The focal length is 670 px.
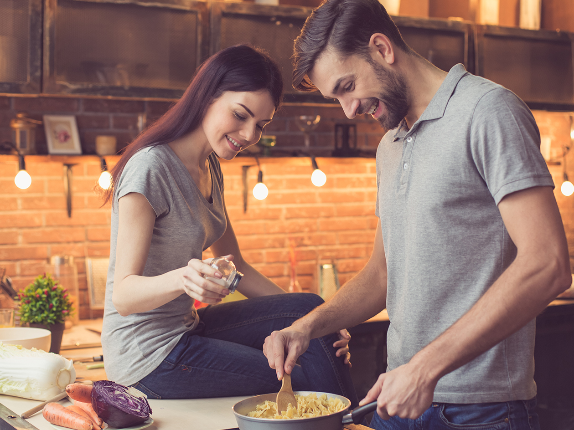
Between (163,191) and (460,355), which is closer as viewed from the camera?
(460,355)

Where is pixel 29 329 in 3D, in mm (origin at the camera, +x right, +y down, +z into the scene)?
(-866, 386, 2274)

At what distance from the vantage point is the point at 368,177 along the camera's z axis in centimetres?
381

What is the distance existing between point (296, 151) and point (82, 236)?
116 centimetres

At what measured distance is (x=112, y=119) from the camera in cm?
323

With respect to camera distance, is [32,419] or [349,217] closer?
[32,419]

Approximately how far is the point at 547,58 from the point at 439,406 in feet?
9.08

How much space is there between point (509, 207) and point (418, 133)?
0.35 metres

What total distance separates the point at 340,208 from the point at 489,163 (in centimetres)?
239

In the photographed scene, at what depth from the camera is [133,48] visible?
2.91 metres

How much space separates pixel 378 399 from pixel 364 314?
58 centimetres

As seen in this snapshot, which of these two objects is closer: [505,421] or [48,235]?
[505,421]

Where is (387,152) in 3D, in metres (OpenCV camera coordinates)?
(0.26, -0.16, 1.75)

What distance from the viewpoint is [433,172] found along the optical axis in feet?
4.92

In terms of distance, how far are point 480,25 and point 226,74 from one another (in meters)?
2.06

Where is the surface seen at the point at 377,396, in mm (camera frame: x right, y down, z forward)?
(178, 359, 1315)

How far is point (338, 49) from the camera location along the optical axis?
162 cm

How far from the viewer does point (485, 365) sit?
146cm

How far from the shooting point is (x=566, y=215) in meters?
4.17

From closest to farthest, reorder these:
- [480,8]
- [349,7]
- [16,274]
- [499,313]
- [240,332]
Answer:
[499,313] → [349,7] → [240,332] → [16,274] → [480,8]

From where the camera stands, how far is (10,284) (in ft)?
9.47

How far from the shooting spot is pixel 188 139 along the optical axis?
6.53 feet

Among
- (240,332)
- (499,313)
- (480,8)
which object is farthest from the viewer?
(480,8)
